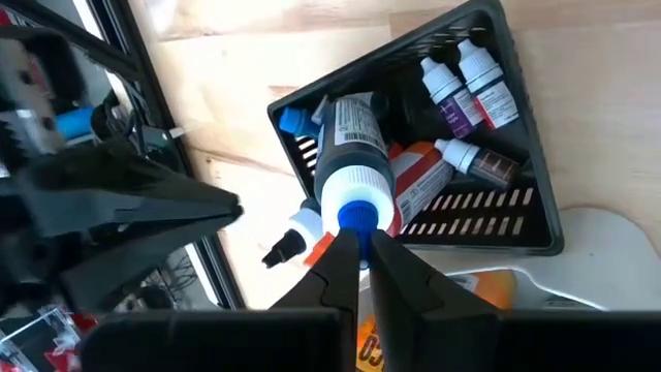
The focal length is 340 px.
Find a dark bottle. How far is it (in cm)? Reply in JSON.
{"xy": [476, 161], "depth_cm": 18.7}
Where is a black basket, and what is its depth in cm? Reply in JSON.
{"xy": [480, 218], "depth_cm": 18.5}
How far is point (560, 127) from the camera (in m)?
0.17
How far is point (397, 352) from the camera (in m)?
0.07
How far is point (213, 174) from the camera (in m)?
0.46
